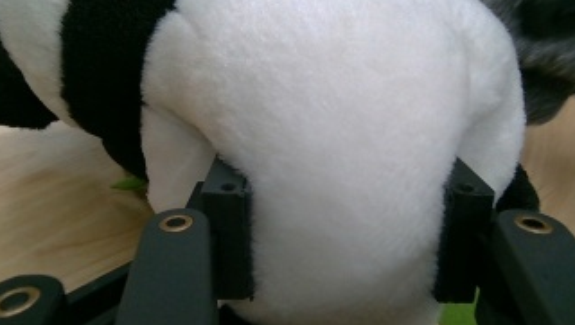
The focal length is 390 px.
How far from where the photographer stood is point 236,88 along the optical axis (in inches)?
3.05

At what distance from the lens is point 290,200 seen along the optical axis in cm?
7.7

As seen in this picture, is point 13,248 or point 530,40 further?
point 530,40

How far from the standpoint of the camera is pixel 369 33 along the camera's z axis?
0.077 metres

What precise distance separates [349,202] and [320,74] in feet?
0.083

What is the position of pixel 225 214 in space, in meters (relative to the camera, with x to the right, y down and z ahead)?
(-0.012, 0.010, 0.075)

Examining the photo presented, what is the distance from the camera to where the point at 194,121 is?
0.087 meters

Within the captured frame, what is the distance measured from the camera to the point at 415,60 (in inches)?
3.09

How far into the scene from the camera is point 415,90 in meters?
0.078

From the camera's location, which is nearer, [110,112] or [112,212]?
[110,112]

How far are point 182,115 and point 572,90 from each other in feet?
0.883

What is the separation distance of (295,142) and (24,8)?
80 mm

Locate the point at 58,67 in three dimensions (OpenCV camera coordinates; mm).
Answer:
(-60, -25, 102)

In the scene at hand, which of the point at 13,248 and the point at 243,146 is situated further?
the point at 13,248

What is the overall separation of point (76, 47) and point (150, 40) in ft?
0.073

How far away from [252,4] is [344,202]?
43mm

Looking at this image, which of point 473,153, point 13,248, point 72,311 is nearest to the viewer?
point 72,311

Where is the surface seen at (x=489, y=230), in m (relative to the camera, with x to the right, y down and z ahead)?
(0.039, 0.013, 0.075)

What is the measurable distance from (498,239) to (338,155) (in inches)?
1.26

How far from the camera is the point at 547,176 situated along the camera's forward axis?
0.322 m

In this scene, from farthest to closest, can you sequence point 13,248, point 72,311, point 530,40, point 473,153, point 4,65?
point 530,40 → point 13,248 → point 4,65 → point 473,153 → point 72,311

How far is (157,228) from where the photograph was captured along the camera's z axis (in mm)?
69

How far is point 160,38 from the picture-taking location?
0.087m
